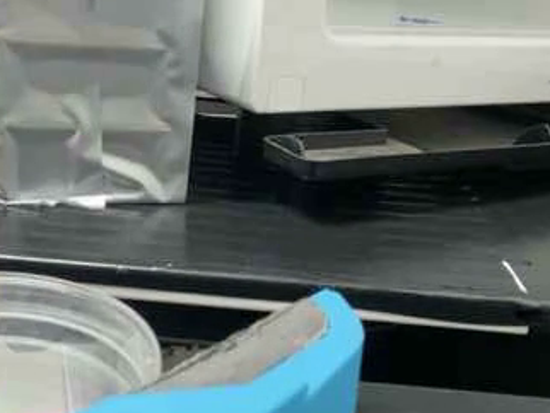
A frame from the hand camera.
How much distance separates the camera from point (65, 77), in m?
0.320 metres.
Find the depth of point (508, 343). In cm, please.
29.1 centimetres.
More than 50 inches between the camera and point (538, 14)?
No.
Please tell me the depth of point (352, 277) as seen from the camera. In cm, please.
28.5 centimetres.
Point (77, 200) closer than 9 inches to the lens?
No.
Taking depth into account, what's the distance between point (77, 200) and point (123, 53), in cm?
7.1 centimetres.
